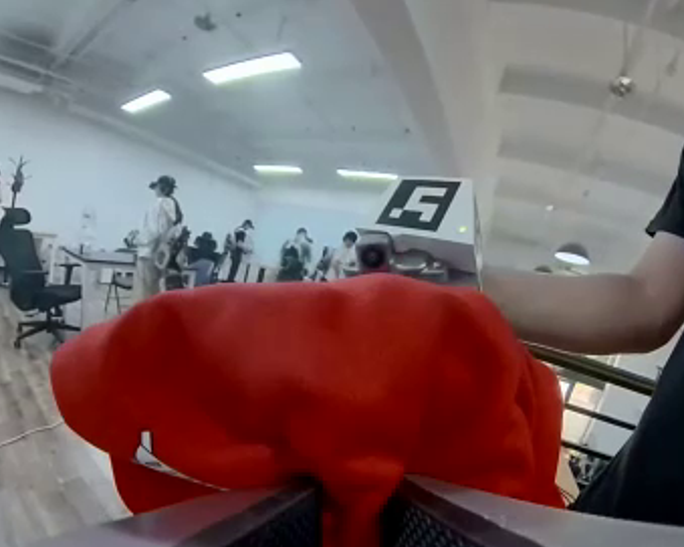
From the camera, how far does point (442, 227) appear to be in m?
0.201

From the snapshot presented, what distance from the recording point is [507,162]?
14.274 feet

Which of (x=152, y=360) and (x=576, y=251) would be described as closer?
(x=152, y=360)

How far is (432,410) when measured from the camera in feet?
0.274

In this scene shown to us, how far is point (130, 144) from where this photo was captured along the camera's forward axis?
491.1 cm

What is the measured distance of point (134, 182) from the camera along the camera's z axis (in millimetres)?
5117

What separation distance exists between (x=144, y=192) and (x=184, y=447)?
6.608 metres

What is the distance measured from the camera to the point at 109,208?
15.853 feet

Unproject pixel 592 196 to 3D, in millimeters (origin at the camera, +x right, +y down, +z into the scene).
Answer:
(3889, -1344, 3995)

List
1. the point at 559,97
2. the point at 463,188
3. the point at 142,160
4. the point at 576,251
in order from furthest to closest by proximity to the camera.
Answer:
1. the point at 142,160
2. the point at 576,251
3. the point at 559,97
4. the point at 463,188

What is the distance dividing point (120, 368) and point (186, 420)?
30 millimetres

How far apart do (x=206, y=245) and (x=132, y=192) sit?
236.0 cm

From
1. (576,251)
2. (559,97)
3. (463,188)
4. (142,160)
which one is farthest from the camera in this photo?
(142,160)

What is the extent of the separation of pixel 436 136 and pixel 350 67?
6.644 feet

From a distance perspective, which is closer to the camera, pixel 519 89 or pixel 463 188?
pixel 463 188

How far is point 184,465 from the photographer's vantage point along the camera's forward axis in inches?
3.05

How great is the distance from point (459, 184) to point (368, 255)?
0.087 m

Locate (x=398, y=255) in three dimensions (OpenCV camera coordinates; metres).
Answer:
(0.040, -0.013, 0.218)

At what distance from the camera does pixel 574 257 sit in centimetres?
378.6

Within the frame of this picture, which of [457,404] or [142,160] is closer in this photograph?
[457,404]

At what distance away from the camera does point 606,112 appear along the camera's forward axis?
262.9cm

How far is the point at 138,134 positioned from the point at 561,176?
7.163 meters

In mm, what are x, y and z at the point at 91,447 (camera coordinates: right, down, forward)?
(-1267, 811, 1120)
